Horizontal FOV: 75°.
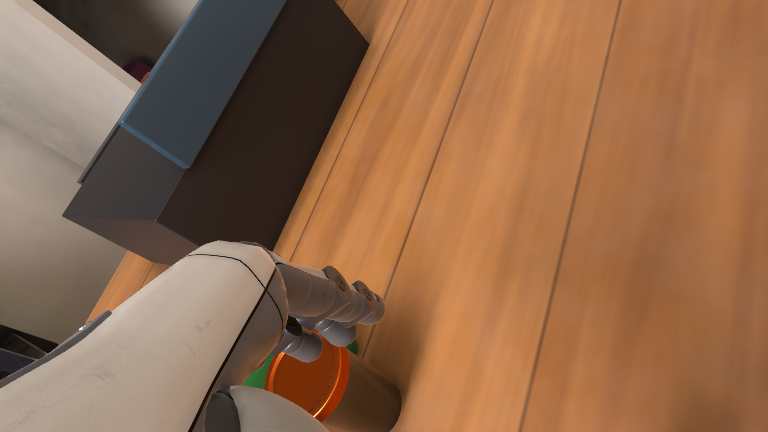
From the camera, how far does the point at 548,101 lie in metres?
0.431

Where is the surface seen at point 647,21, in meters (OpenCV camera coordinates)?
(0.216, -0.160, 0.414)

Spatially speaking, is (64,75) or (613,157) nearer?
(613,157)

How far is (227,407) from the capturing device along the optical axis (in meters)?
0.093

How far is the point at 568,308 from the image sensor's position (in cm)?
32.9

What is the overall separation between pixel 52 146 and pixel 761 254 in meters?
1.872

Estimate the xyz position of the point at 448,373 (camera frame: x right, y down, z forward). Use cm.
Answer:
(4.5, 11.1, 35.5)

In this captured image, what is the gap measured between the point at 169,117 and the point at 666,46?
0.416m

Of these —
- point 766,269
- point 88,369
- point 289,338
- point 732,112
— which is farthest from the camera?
point 732,112

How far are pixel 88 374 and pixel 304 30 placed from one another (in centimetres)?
55.5

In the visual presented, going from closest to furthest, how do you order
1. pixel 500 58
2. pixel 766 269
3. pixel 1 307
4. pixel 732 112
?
pixel 766 269
pixel 732 112
pixel 500 58
pixel 1 307

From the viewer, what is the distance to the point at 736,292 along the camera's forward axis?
0.916 feet

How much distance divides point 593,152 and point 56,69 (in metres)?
1.137

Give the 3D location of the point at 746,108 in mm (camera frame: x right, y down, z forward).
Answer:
(237, -70, 329)

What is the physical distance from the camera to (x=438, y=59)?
21.91 inches

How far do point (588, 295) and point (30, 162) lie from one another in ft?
6.337

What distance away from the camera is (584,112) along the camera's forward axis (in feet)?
1.323

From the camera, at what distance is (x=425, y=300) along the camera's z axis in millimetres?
399

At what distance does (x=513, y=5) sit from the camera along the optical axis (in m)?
0.528

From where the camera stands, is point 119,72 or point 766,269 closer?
point 766,269

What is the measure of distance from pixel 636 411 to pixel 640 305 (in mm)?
62

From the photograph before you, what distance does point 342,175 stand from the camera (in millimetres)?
549

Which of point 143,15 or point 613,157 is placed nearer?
point 613,157
